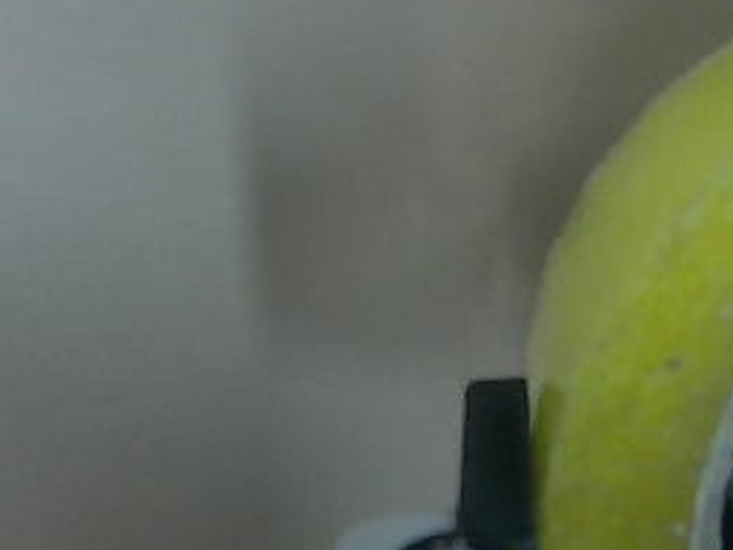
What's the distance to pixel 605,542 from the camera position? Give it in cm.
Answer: 12.4 cm
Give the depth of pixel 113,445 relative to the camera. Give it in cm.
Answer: 18.1 cm
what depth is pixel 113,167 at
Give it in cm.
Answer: 17.1 cm
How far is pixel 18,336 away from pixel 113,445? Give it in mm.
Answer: 19 mm
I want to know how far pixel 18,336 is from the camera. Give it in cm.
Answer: 17.6 cm
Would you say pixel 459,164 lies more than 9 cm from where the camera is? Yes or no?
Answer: yes
